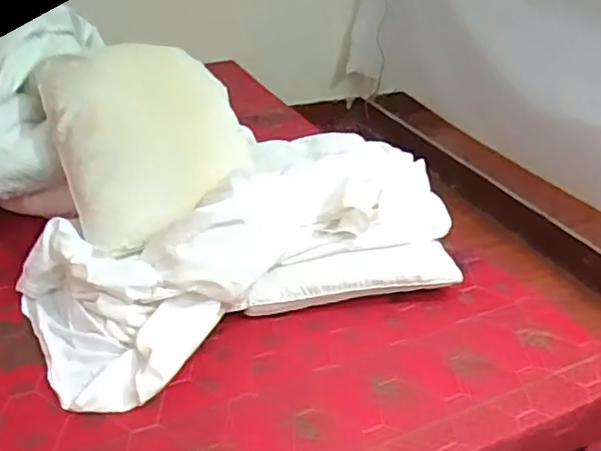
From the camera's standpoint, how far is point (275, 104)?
73.71 inches

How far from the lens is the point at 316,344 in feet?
3.539

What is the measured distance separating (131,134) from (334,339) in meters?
0.551

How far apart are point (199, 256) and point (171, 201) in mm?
214

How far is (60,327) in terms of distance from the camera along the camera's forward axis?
107.0cm

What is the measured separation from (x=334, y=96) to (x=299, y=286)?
1.294 metres

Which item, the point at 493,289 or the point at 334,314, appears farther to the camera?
the point at 493,289

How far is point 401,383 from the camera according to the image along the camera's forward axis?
1.019 m

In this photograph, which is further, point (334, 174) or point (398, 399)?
point (334, 174)

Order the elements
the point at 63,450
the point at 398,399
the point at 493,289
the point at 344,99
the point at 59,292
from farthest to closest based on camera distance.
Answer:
the point at 344,99 > the point at 493,289 > the point at 59,292 > the point at 398,399 > the point at 63,450

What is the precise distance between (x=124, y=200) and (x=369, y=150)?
49.9 cm

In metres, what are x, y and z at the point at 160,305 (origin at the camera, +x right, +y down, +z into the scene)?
(-0.239, 0.136, 1.054)

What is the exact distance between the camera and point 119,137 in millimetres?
1187

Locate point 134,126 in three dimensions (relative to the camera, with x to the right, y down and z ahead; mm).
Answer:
(-323, -191, 1198)

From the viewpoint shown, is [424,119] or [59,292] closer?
[59,292]

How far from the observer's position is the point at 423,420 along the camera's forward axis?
3.137 feet

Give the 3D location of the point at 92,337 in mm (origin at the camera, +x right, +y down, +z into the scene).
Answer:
(-351, 189, 1040)

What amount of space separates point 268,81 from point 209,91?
92.7cm

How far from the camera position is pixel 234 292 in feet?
3.405

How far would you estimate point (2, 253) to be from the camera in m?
1.310

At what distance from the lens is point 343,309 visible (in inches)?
45.03

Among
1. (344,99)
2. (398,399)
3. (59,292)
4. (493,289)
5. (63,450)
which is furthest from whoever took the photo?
(344,99)

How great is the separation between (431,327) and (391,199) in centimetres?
25.6
